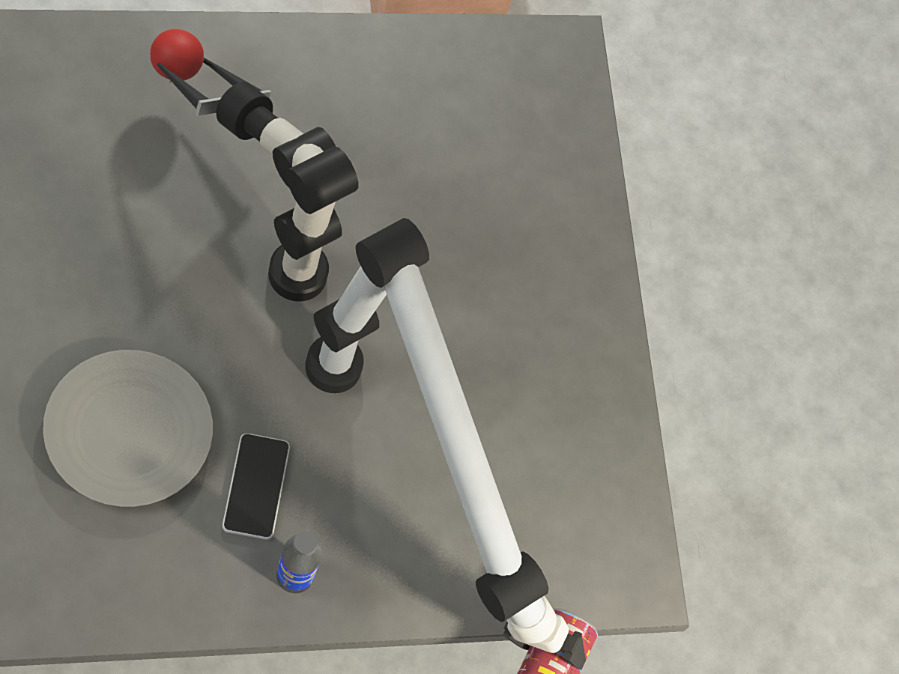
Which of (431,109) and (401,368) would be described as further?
(431,109)

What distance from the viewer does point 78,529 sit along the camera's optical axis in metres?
2.594

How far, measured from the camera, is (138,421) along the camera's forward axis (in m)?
2.665

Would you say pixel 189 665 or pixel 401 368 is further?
pixel 189 665

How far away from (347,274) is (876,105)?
1.733 meters

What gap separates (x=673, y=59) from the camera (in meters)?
4.084

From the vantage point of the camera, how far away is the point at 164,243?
9.129ft

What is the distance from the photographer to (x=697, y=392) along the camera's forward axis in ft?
12.407

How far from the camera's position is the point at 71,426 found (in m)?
2.642

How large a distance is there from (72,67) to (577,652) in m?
1.154

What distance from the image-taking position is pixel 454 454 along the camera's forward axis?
233.0cm

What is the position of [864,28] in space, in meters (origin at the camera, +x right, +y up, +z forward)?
(0.903, 0.670, 4.197)

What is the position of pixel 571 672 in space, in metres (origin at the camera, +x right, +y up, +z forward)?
(0.158, -0.436, 2.508)

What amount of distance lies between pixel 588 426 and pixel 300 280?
464 millimetres

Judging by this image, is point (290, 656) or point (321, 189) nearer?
point (321, 189)

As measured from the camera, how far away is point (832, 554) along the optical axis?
3.692 m

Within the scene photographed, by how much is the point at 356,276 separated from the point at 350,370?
316mm
